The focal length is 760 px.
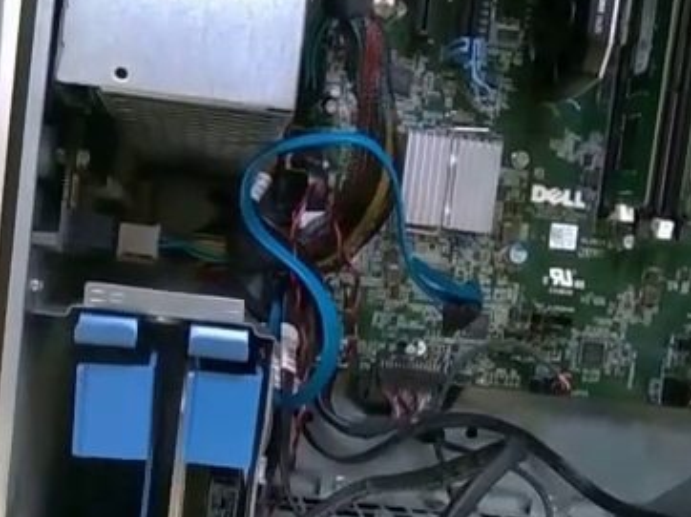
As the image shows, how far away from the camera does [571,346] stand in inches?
14.72

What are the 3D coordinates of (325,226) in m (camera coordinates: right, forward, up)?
(-0.008, 0.297, 0.012)

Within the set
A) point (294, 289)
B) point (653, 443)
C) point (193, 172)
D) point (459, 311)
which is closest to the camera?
point (294, 289)

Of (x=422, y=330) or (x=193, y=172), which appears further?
(x=422, y=330)

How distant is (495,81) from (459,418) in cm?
15.6

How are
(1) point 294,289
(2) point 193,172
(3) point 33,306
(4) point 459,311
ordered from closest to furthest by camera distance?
(3) point 33,306, (1) point 294,289, (2) point 193,172, (4) point 459,311

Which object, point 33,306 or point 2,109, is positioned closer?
point 33,306

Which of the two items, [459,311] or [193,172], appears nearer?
[193,172]

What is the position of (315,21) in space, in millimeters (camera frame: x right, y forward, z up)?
(-12, 305, 91)

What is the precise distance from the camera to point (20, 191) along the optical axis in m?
0.18

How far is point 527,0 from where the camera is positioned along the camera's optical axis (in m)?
0.37

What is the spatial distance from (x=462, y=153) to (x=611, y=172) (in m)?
0.07

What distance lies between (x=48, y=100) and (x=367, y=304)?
19.5cm

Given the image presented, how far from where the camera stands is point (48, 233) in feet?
0.67

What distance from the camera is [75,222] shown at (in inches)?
8.46

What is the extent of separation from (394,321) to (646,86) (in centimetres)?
14.9

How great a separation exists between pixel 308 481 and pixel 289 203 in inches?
5.17

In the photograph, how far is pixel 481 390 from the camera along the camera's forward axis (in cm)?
37.3

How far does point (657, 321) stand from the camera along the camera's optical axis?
0.38m

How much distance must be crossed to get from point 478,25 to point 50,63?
0.743 ft

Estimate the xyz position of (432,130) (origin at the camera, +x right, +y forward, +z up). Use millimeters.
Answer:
(38, 356, 57)

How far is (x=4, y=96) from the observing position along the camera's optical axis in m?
0.34

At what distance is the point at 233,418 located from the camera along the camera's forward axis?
204 millimetres
